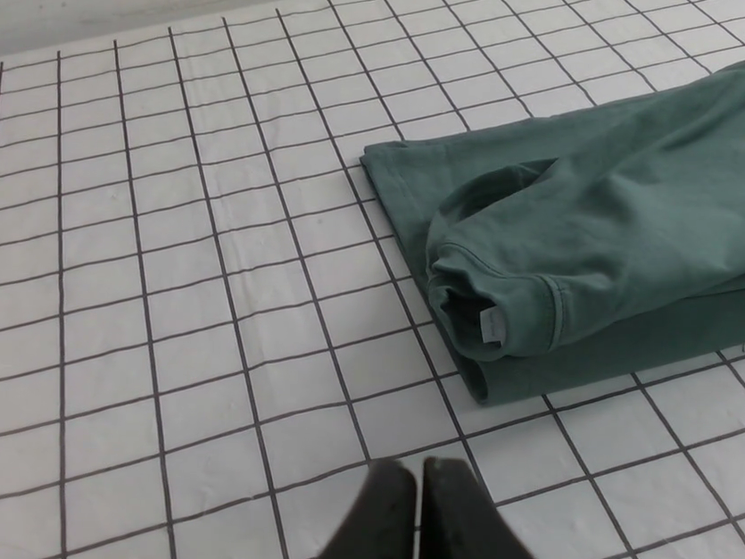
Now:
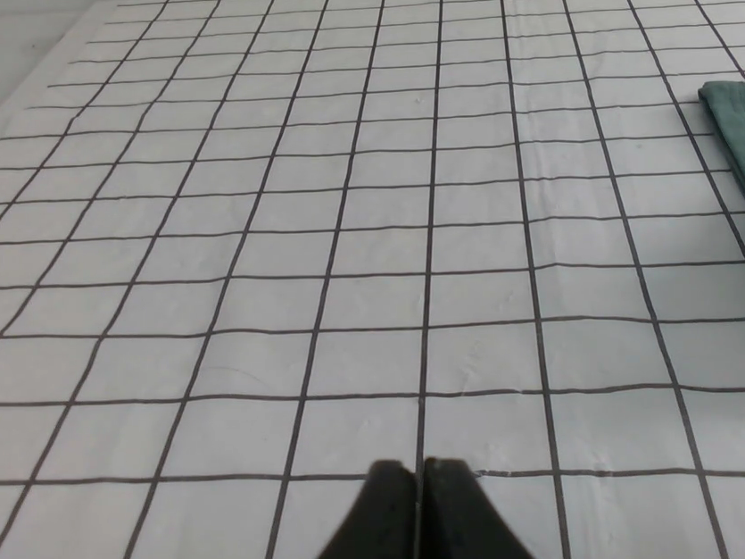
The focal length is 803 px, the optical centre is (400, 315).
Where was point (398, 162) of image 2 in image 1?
[108, 274]
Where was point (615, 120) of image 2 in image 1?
[296, 194]
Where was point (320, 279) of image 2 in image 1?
[56, 423]
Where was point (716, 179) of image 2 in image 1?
[383, 247]
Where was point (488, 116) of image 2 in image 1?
[184, 206]
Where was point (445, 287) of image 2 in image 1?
[173, 406]
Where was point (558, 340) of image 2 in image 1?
[276, 439]
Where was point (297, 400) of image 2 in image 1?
[59, 558]
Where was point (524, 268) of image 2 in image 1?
[239, 370]
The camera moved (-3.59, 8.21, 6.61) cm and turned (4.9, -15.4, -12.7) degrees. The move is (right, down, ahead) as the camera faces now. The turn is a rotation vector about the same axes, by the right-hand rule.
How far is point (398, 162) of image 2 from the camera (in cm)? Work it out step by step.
In image 1: (108, 274)
Lens distortion: small
With the camera's turn undone = (108, 274) rotated by (-4.9, 15.4, 12.7) degrees = (342, 307)
Parallax in y = 307 - 162 = 145 px
Pixels from centre = 307 - 315 = -8 px
Depth = (focal length * move down - pixels from centre * move ahead) / parallax = (803 * 8.21 - (-8) * 6.61) / 145 = (6592.63 - (-52.88)) / 145 = 6645.51 / 145 = 45.8 cm
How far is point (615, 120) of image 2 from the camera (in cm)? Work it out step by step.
In image 1: (296, 194)
Lens distortion: small
With the camera's turn undone = (296, 194) rotated by (-4.9, 15.4, 12.7) degrees = (533, 267)
Parallax in y = 267 - 120 = 147 px
Pixels from centre = 267 - 315 = -48 px
Depth = (focal length * move down - pixels from centre * move ahead) / parallax = (803 * 8.21 - (-48) * 6.61) / 147 = (6592.63 - (-317.28)) / 147 = 6909.91 / 147 = 47.0 cm
